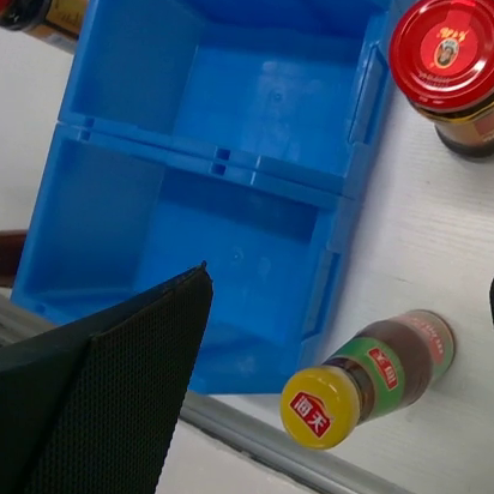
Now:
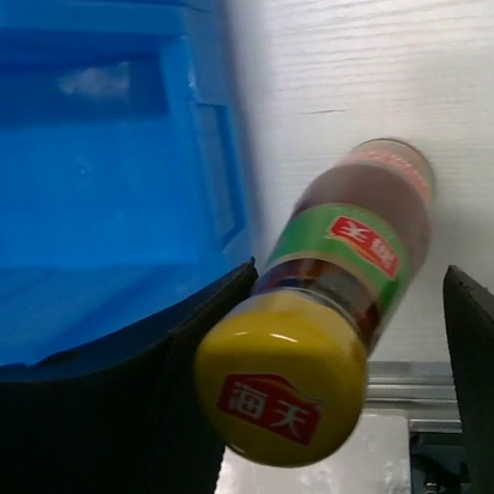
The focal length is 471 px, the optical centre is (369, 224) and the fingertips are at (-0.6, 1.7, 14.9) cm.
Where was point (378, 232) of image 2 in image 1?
[392, 363]
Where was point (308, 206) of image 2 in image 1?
[364, 336]
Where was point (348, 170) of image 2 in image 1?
[393, 324]
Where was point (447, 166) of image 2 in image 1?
[468, 346]
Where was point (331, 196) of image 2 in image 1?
[376, 336]
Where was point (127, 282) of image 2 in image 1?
[231, 337]
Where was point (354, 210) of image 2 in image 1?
[385, 347]
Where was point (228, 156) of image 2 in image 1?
[329, 284]
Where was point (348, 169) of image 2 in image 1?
[394, 324]
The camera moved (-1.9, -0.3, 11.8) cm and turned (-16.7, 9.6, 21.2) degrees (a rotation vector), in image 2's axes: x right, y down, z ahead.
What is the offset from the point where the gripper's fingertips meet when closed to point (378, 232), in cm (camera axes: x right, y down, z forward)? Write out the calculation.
In image 1: (392, 363)
Lens distortion: small
Corrected for the turn = (392, 363) rotated by (16.7, -9.6, -21.2) degrees = (337, 222)
Parallax in x = 337 - 378 = -41 px
Pixels from centre = 337 - 369 = -32 px
Depth = (focal length * move right - pixels from centre * move ahead) / parallax = (471 * (-1.9) - (-32) * 11.8) / (-41) = (-894.9 - (-377.6)) / (-41) = -517.3 / (-41) = 12.6 cm
Right of the camera = (x - centre x) * depth / focal length = (378 - 369) * 12.6 / 471 = 0.2 cm
Down from the camera = (y - centre y) * depth / focal length = (232 - 224) * 12.6 / 471 = 0.2 cm
Offset = (right, down, depth) - fingertips = (0.2, 0.2, 12.6) - (-0.6, 1.7, 14.9) = (0.8, -1.5, -2.3) cm
Between the fingers? no
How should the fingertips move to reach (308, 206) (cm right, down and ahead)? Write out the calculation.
In image 1: (364, 336)
Lens distortion: small
Corrected for the turn = (364, 336) rotated by (16.7, -9.6, -21.2) degrees = (302, 209)
Parallax in x = 302 - 308 = -6 px, too small to triangulate
Estimated depth: about 14.2 cm
Right of the camera = (x - centre x) * depth / focal length = (308 - 369) * 14.2 / 471 = -1.8 cm
Down from the camera = (y - centre y) * depth / focal length = (206 - 224) * 14.2 / 471 = -0.5 cm
Offset = (right, down, depth) - fingertips = (-1.8, -0.5, 14.2) - (-0.6, 1.7, 14.9) = (-1.2, -2.2, -0.7) cm
Between the fingers? no
